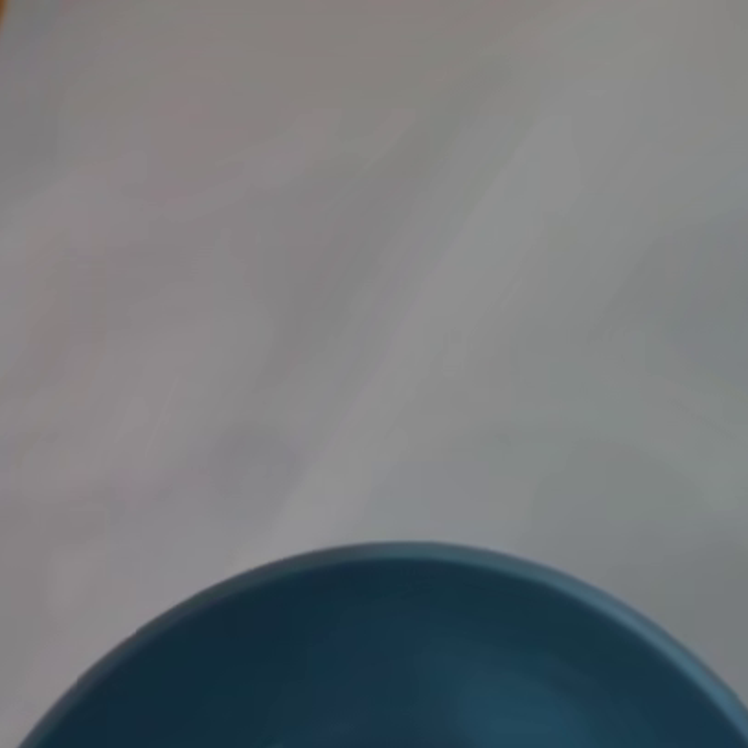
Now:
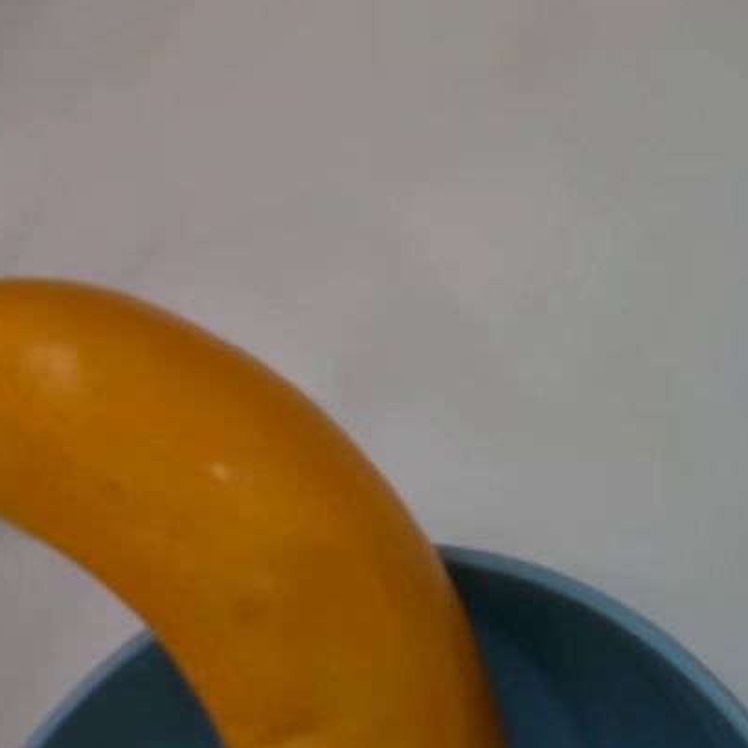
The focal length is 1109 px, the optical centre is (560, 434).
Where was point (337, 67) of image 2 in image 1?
[558, 254]
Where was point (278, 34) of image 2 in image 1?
[506, 225]
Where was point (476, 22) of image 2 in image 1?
[683, 217]
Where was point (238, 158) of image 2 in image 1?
[469, 331]
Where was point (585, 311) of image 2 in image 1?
out of view
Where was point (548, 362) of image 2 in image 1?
out of view
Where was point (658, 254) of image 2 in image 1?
out of view
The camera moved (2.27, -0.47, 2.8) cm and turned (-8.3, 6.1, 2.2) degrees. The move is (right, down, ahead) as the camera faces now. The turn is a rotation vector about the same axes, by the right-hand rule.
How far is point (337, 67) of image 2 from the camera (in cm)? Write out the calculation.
Same point in image 1: (558, 254)
Lens distortion: small
With the camera's turn undone = (558, 254) rotated by (8.3, -6.1, -2.2) degrees = (427, 85)
Shift in x = 427 − 337 = 90 px
Pixels from centre = 427 − 560 = -133 px
Depth = (focal length × move right − pixels from centre × move ahead) / shift = (1109 × 2.27 − (-133) × 2.8) / 90 = (2517.43 − (-372.4)) / 90 = 2889.83 / 90 = 32.1 cm
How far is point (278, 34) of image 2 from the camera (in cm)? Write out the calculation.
Same point in image 1: (506, 225)
Lens distortion: small
With the camera's turn undone = (506, 225) rotated by (8.3, -6.1, -2.2) degrees = (370, 54)
Shift in x = 370 − 278 = 92 px
Pixels from centre = 370 − 560 = -190 px
Depth = (focal length × move right − pixels from centre × move ahead) / shift = (1109 × 2.27 − (-190) × 2.8) / 92 = (2517.43 − (-532)) / 92 = 3049.43 / 92 = 33.1 cm
